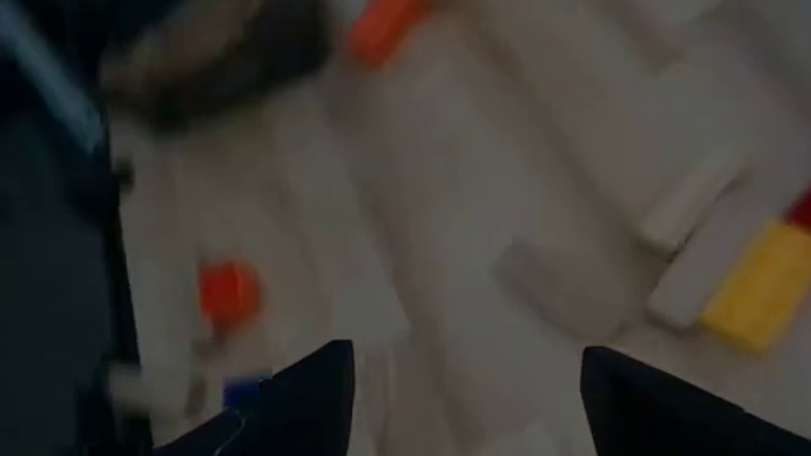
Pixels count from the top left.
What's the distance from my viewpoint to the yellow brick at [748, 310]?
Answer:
About 259 mm.
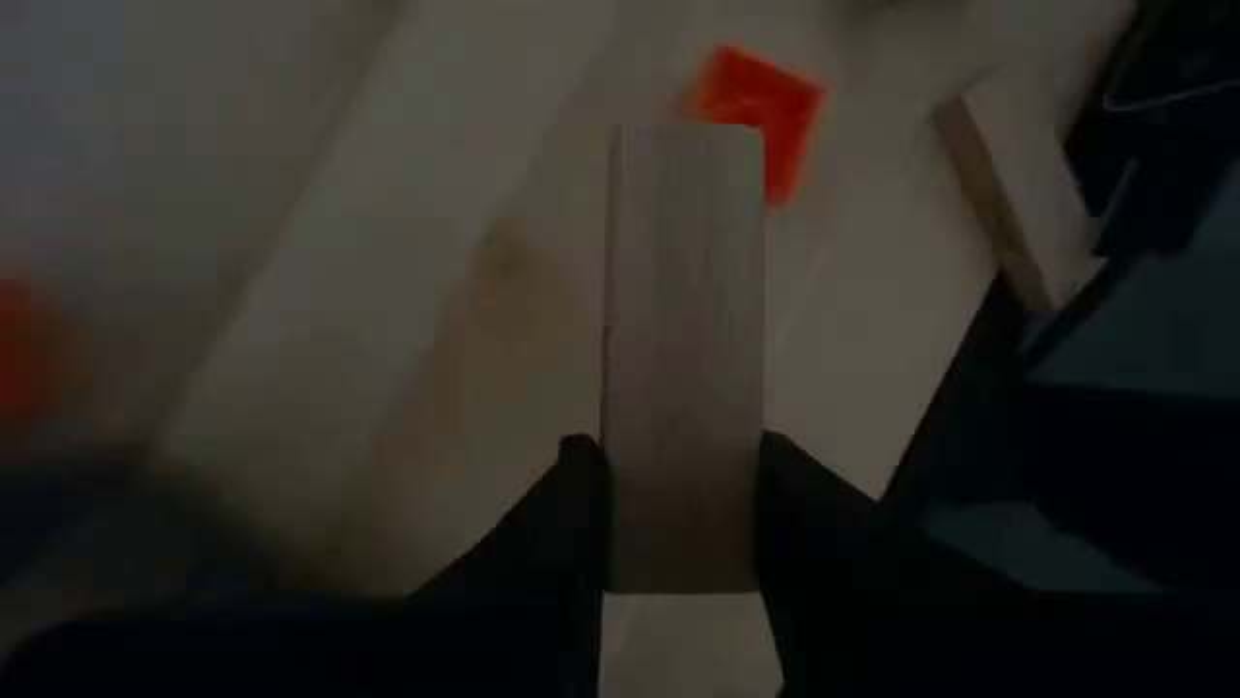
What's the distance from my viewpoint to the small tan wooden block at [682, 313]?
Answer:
About 100 mm.
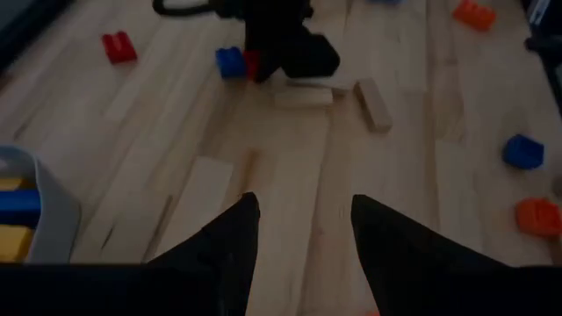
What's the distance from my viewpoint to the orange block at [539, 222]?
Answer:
About 300 mm.
